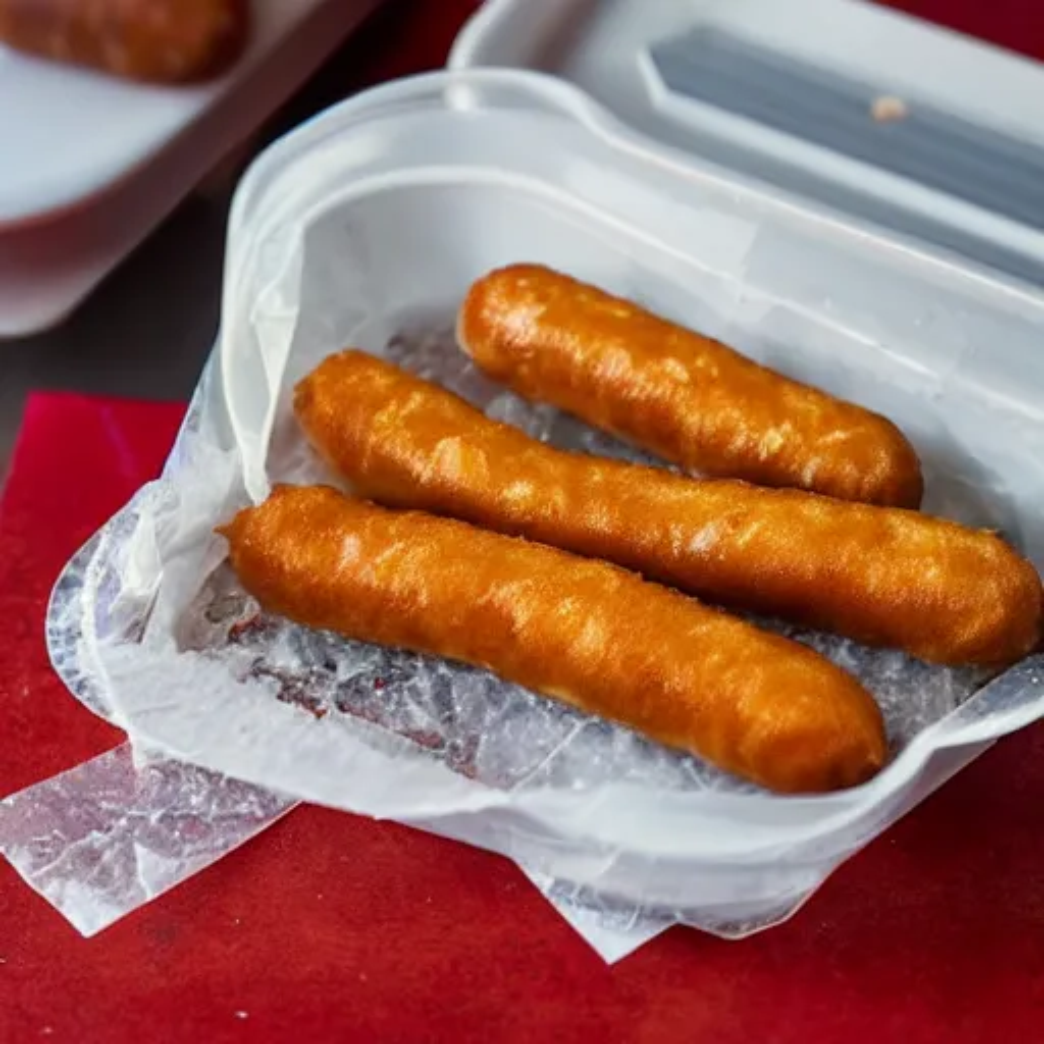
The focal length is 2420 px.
Looking at this photo, would you say the golden brown sausage seen at (559, 635) is nearer to the camera than the spot at (751, 49)?
Answer:
yes
Tell me the distance between the camera and the spot at (775, 257).
Answer:
20.0 in
Judging from the image, how far is the golden brown sausage seen at (559, 635) from the spot at (775, 257)?
Answer:
4.5 in
What's the distance to the spot at (673, 571) from the camera position?
Answer:
18.0 in
What is the distance between the camera and the spot at (790, 584)?
Answer:
17.7 in
Can you measure the spot at (673, 571) to the spot at (751, 49)?
Answer:
6.7 in
